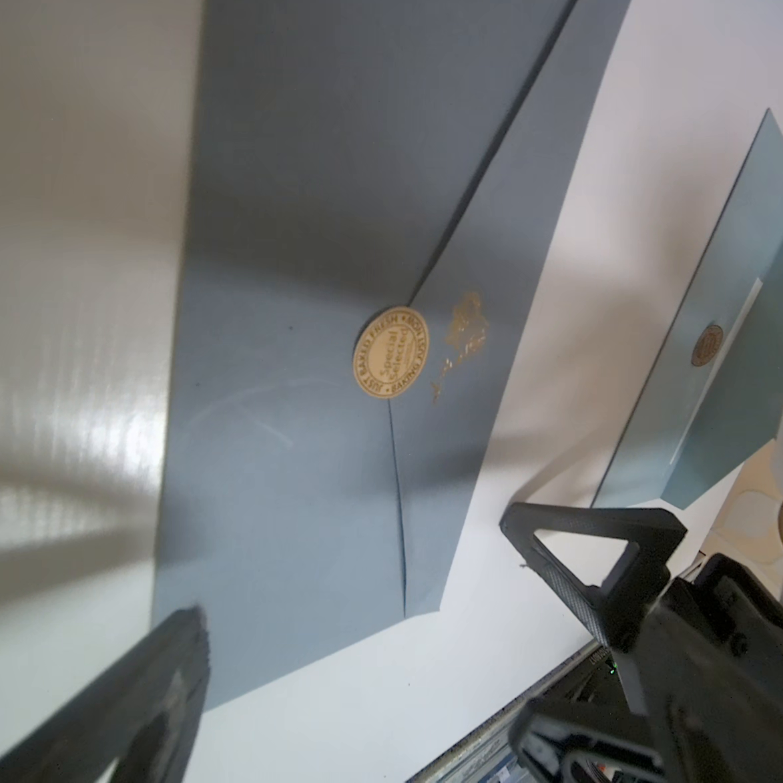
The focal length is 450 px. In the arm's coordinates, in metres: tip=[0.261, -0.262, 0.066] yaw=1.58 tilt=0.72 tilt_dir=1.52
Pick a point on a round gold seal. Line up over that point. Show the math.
Round gold seal: pixel (392, 347)
Spot straight below the gripper: (304, 494)
Gap right in the image ≈ 0.031 m
Gap up in the image ≈ 0.036 m
Image right, in the arm's axes = (cos(yaw), sin(yaw)) = (cos(1.58), sin(1.58)) = (-0.009, 1.000)
Image up, in the arm's axes = (-sin(yaw), cos(yaw)) = (-1.000, -0.009)
Move = gap right · image right + gap up · image up = 0.031 · (-0.009, 1.000) + 0.036 · (-1.000, -0.009) = (-0.036, 0.031) m
Goal = tip + move = (0.261, -0.262) + (-0.036, 0.031) = (0.225, -0.231) m
Distance to move = √((-0.036)² + 0.031²) = 0.048 m
Lined up before moving (within 0.02 m)? 0.048 ≥ 0.02, so no
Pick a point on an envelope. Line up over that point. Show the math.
Envelope: pixel (392, 113)
Spot straight below the gripper: (304, 494)
Gap right in the image ≈ 0.033 m
Gap up in the image ≈ 0.091 m
Image right, in the arm's axes = (cos(yaw), sin(yaw)) = (cos(1.58), sin(1.58)) = (-0.009, 1.000)
Image up, in the arm's axes = (-sin(yaw), cos(yaw)) = (-1.000, -0.009)
Move = gap right · image right + gap up · image up = 0.033 · (-0.009, 1.000) + 0.091 · (-1.000, -0.009) = (-0.091, 0.032) m
Goal = tip + move = (0.261, -0.262) + (-0.091, 0.032) = (0.170, -0.230) m
Distance to move = √((-0.091)² + 0.032²) = 0.096 m
Lined up before moving (within 0.02 m)? 0.096 ≥ 0.02, so no
